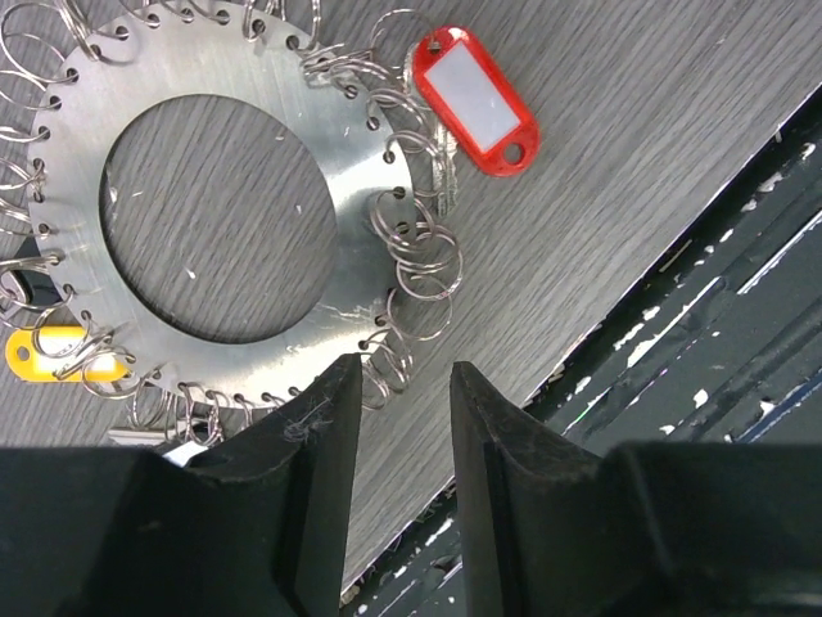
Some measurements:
Which of these is nearer to the robot's fingertips: the red tag at [457, 76] or the yellow-tagged key at [32, 366]?
Answer:
closer: the red tag
